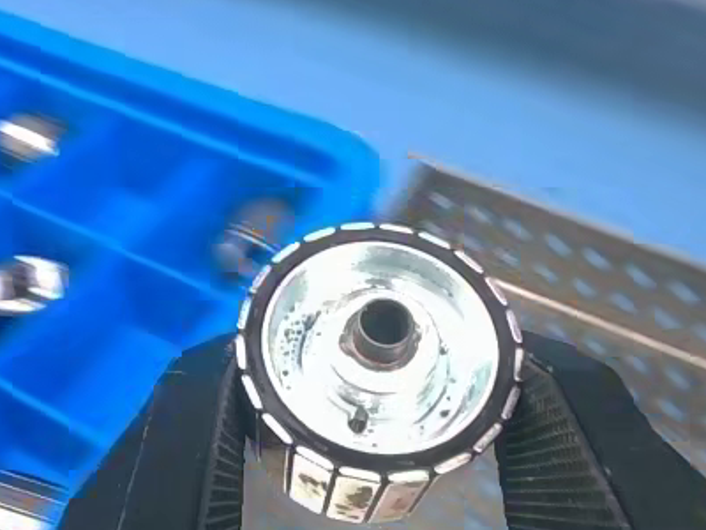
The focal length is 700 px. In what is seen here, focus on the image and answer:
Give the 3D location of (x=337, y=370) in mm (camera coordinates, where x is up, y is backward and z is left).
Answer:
(-13, -87, 2)

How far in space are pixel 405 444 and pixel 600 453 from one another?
0.85 inches

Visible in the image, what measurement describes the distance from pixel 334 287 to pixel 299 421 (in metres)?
0.02

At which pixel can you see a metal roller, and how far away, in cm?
(380,371), 8.7 cm

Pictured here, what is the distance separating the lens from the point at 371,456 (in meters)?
0.08

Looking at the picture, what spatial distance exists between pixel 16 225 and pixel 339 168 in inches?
4.52

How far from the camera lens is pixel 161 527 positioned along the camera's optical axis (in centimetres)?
6.0

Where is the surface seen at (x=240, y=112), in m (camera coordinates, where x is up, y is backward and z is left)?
(0.054, -0.245, 0.040)

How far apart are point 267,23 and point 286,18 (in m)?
0.01

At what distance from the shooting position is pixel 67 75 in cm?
26.4

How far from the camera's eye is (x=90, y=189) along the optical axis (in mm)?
263

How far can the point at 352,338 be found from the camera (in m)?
0.09

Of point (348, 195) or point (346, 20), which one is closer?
point (348, 195)

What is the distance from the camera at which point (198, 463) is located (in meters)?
0.07

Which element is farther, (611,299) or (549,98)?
(549,98)

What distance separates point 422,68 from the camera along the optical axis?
41.0 centimetres

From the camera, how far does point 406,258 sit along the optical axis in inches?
3.79

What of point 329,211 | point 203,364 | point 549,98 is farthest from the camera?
point 549,98
